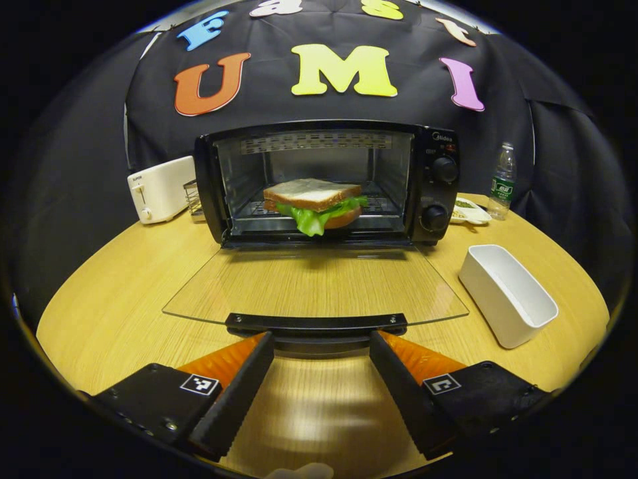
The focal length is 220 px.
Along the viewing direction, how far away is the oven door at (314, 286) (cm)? 23.9 centimeters.
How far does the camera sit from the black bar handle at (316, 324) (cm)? 14.6 centimeters.
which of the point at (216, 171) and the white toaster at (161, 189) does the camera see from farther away The white toaster at (161, 189).
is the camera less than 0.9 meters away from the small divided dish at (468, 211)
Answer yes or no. Yes.
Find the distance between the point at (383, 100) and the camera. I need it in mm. 508 millimeters.
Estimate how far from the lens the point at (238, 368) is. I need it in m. 0.086 meters.
